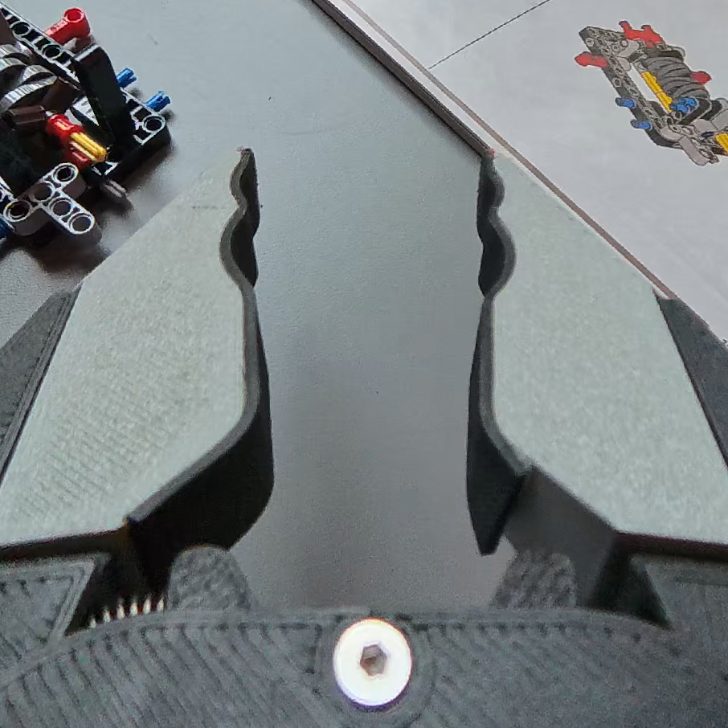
The camera sees the spot at (517, 357) at a depth of 8 cm.
distance from the spot at (311, 529) to the spot at (632, 341) is roughly 10 cm
The estimated distance from the spot at (381, 429) to the spot at (1, 74) is 15 cm.
Between the spot at (381, 429) and the spot at (632, 341), the nearer to the camera turns out to be the spot at (632, 341).
The spot at (332, 129) has a depth from the camera of 21 cm.
The depth of the spot at (208, 439) is 8 cm.
